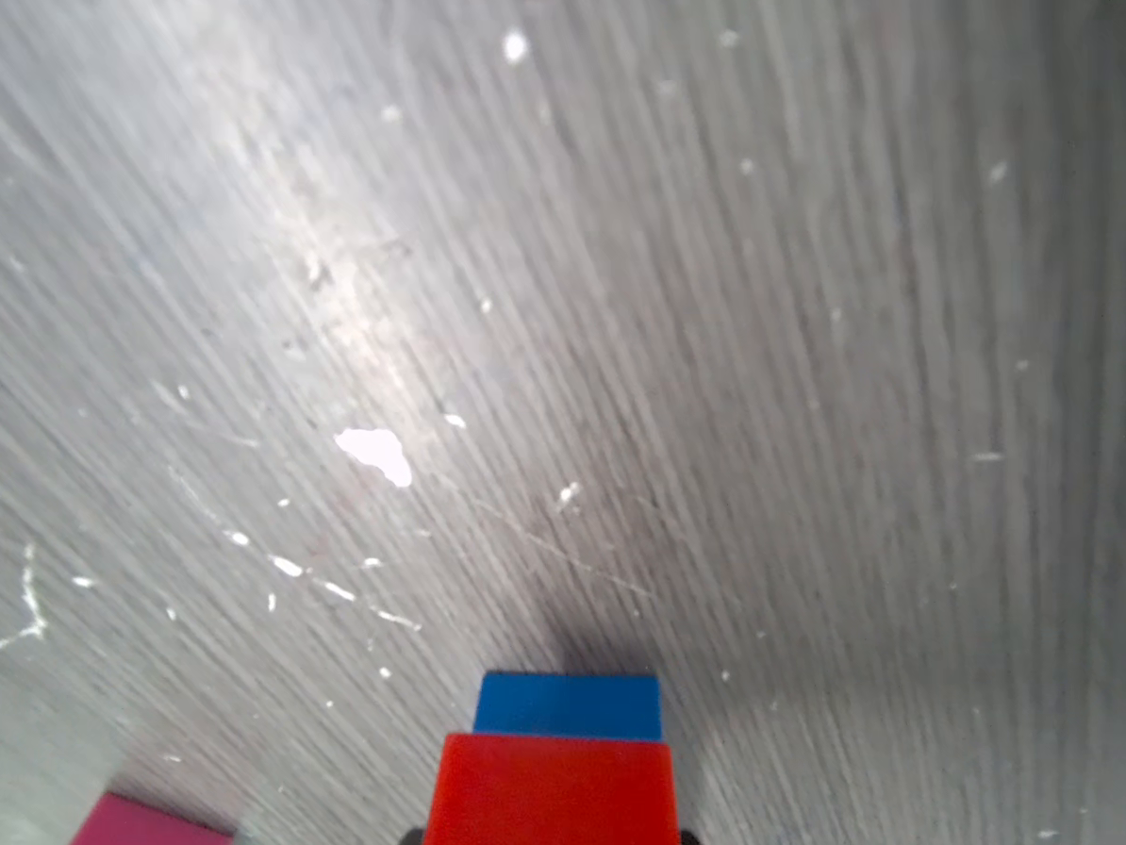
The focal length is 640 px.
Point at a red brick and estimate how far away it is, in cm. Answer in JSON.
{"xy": [545, 801], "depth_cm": 8.4}
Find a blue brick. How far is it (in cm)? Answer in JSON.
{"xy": [570, 705], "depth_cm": 10.5}
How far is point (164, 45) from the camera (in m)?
0.061
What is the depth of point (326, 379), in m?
0.080
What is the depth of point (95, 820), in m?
0.144
